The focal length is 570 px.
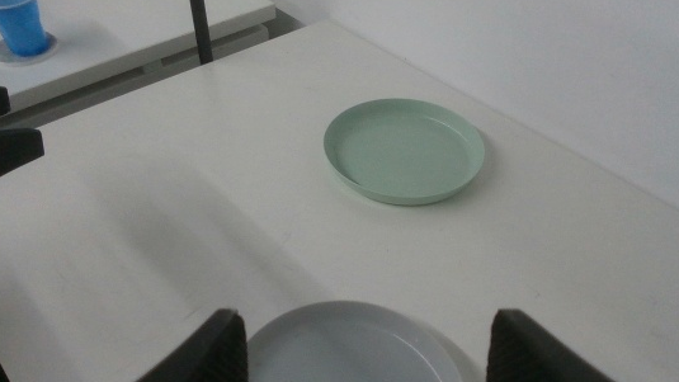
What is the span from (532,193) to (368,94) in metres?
0.256

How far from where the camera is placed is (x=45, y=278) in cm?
53.9

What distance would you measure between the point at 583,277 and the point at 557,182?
13.5 cm

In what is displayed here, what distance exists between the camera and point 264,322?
19.68 inches

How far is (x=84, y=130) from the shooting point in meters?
0.709

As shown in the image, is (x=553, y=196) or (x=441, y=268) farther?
(x=553, y=196)

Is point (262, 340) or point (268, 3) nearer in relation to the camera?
point (262, 340)

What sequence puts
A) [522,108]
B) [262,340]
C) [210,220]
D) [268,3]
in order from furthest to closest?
1. [268,3]
2. [522,108]
3. [210,220]
4. [262,340]

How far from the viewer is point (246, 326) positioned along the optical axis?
49.6 centimetres

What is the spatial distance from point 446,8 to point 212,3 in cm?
40.9

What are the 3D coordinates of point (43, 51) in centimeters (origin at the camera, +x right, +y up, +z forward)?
(-42.0, 19.8, 82.3)

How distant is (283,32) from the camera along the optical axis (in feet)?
3.408

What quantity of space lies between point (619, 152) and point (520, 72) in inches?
5.80

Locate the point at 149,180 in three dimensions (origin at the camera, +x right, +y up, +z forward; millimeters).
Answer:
(-210, 11, 637)

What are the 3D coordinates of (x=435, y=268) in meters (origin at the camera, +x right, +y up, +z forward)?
(0.090, -0.073, 0.537)

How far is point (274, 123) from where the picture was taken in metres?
0.706

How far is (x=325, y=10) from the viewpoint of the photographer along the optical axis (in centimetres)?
93.0

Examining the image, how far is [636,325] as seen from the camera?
1.651 ft

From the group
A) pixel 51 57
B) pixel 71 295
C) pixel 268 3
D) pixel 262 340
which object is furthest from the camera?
pixel 268 3

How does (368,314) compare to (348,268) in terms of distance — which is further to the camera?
(348,268)

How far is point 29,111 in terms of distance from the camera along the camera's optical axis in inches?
30.41

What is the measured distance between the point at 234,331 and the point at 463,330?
423 millimetres

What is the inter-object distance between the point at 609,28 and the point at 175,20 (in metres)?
0.616
